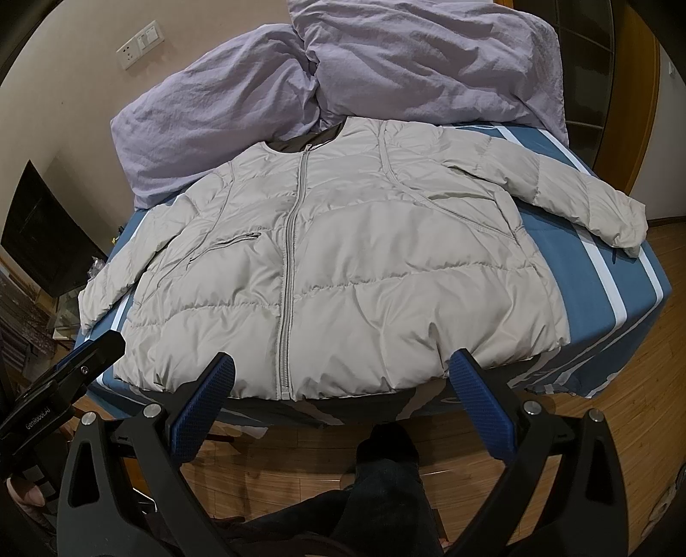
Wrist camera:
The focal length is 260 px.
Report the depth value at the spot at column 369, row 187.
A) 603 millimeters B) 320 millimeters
B)
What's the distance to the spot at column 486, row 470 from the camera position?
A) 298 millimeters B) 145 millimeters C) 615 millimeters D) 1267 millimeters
C)
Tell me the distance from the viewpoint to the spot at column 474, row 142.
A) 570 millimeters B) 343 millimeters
B)
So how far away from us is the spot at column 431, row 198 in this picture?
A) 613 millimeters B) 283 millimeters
B)
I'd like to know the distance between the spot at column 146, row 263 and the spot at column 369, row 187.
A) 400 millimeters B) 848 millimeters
A)
